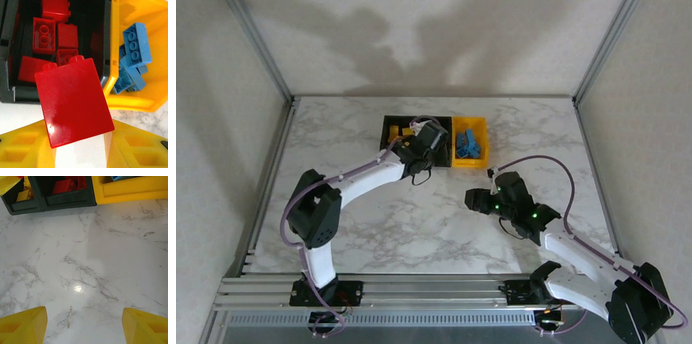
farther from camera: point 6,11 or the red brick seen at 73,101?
point 6,11

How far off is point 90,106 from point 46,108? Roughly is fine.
approximately 0.02 m

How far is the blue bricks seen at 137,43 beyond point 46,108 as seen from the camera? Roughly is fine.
approximately 0.14 m

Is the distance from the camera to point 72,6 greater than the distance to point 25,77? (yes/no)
yes

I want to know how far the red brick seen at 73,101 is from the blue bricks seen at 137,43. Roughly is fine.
approximately 0.18 m

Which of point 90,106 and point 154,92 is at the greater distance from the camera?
point 154,92

